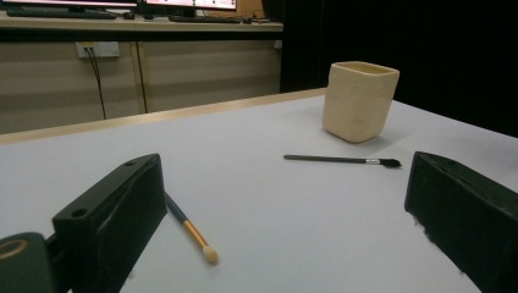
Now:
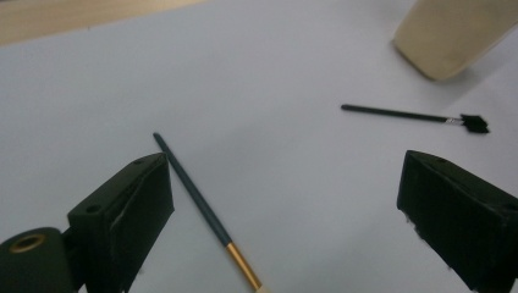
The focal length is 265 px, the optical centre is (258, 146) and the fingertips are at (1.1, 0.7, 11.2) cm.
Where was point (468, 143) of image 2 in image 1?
[387, 173]
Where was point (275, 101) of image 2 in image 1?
[234, 157]
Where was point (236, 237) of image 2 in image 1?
[192, 218]
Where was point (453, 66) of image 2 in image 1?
[359, 128]
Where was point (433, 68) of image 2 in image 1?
[349, 134]
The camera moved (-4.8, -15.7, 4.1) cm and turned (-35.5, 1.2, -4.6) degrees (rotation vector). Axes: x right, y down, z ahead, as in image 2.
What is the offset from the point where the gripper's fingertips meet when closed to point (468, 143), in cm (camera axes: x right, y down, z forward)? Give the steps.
Match in image 1: (387, 173)
Lens distortion: small
Without the rotation = (387, 173) rotated by (35.5, -1.2, 4.6) degrees = (401, 8)
Disparity in y = 8 - 143 = -135 px
Pixels from centre = 8 - 146 = -138 px
Depth = (focal length · move down - pixels from centre · move ahead) / disparity = (265 · (-15.7) - (-138) · 4.1) / (-135) = (-4160.5 - (-565.8)) / (-135) = -3594.7 / (-135) = 26.6 cm
Right of the camera ≈ 21.3 cm
Down from the camera ≈ -0.3 cm
Offset = (right, down, depth) - fingertips = (21.3, -0.3, 26.6) - (1.1, 0.7, 11.2) = (20.2, -1.0, 15.4) cm
Between the fingers? no
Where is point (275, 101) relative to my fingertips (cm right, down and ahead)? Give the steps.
Match in image 1: (234, 157)
Lens distortion: small
Without the rotation = (234, 157) rotated by (35.5, -1.2, 4.6) degrees = (230, -30)
Disparity in y = -30 - 101 = -131 px
Pixels from centre = -30 - 146 = -176 px
Depth = (focal length · move down - pixels from centre · move ahead) / disparity = (265 · (-15.7) - (-176) · 4.1) / (-131) = (-4160.5 - (-721.6)) / (-131) = -3438.9 / (-131) = 26.3 cm
Right of the camera = (x - centre x) · depth / focal length = (275 - 258) · 26.3 / 265 = 1.7 cm
Down from the camera = (y - centre y) · depth / focal length = (101 - 146) · 26.3 / 265 = -4.5 cm
Offset = (right, down, depth) - fingertips = (1.7, -4.5, 26.3) - (1.1, 0.7, 11.2) = (0.6, -5.2, 15.1) cm
Between the fingers? no
